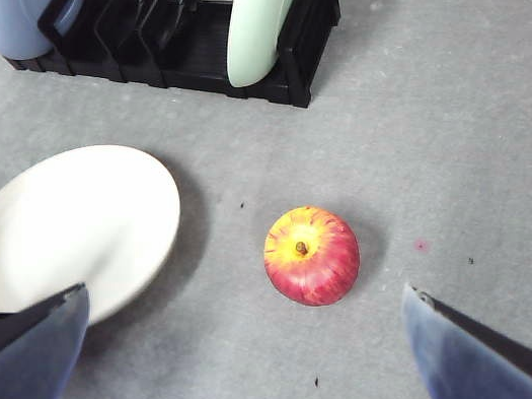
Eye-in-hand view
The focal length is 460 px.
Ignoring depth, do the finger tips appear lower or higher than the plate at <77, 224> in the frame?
lower
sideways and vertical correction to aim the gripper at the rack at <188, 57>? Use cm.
left: 7.4cm, up: 4.4cm
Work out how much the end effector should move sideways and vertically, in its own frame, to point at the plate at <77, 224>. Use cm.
left: 18.0cm, down: 11.1cm
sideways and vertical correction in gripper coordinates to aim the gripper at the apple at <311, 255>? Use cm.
right: 4.0cm, down: 7.7cm
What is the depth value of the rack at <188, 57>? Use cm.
51.2cm
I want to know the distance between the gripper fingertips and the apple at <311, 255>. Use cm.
19.5cm
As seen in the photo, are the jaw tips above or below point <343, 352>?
above
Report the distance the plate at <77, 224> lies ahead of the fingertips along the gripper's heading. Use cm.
31.0cm
